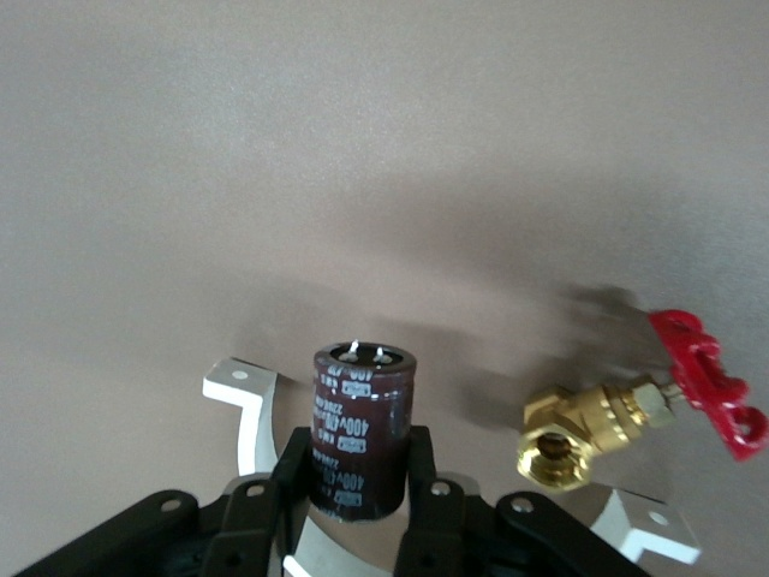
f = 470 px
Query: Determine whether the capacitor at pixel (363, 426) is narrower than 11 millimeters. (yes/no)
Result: No.
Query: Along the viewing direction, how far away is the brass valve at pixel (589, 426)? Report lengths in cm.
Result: Its depth is about 16.0 centimeters.
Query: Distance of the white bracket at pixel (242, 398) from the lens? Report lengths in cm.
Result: The white bracket at pixel (242, 398) sits about 18.5 centimeters away.
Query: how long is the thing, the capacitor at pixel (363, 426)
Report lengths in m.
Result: I make the capacitor at pixel (363, 426) about 0.052 meters.
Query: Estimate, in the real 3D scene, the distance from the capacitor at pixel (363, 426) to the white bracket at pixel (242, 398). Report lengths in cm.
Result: Around 7.7 centimeters.
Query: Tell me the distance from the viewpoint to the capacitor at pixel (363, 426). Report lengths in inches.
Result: 5.0 inches or so.
